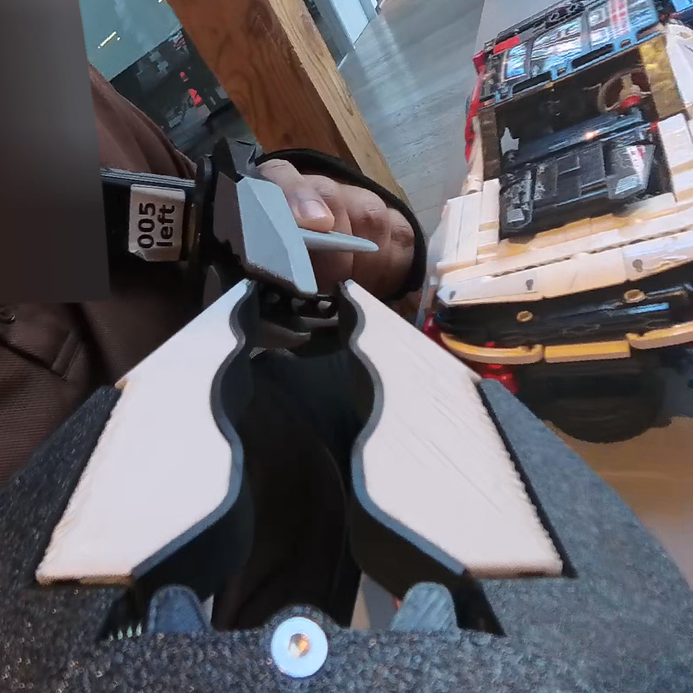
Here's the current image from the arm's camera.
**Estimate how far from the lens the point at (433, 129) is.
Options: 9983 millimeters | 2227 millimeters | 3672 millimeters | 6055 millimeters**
2227 millimeters

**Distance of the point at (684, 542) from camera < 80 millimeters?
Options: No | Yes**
No

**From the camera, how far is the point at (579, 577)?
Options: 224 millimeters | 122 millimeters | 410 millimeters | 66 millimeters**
66 millimeters

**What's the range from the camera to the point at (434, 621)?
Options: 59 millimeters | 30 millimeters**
59 millimeters

